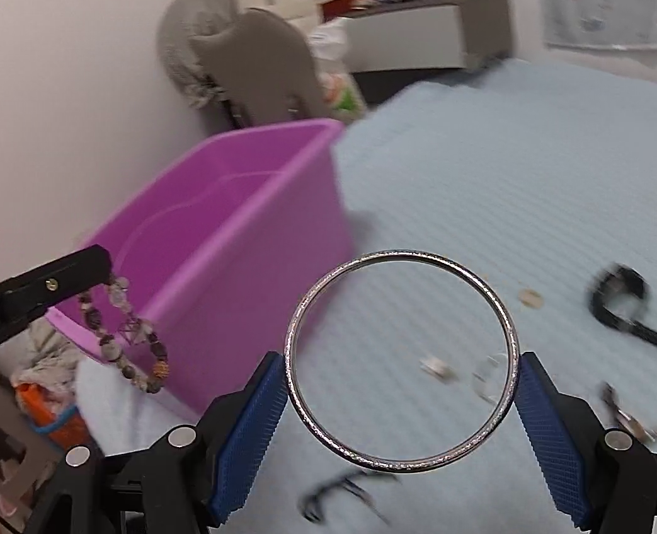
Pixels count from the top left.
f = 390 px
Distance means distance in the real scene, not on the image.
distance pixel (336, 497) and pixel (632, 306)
35.7 centimeters.
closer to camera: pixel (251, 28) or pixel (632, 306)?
Pixel (632, 306).
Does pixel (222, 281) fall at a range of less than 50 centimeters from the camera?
Yep.
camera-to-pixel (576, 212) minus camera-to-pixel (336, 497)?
16.4 centimeters.
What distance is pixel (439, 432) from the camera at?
30.6 centimeters.
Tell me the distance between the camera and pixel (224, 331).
32.3 centimeters.
